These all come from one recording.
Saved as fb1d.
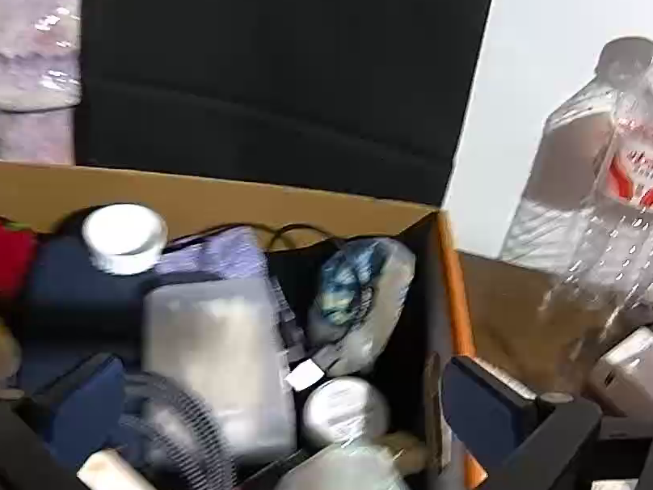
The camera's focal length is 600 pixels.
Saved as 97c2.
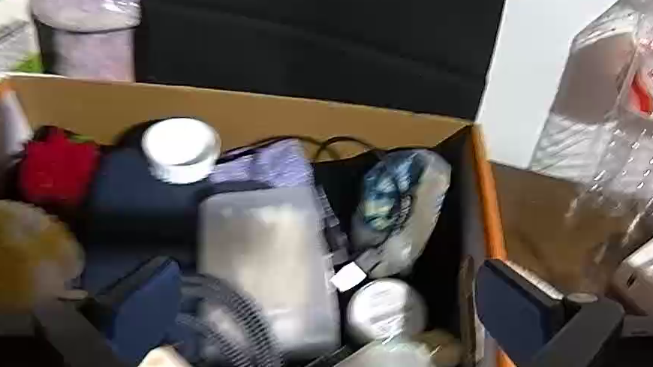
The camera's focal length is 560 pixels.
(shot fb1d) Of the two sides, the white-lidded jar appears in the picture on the left.
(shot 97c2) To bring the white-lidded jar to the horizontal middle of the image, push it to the right.
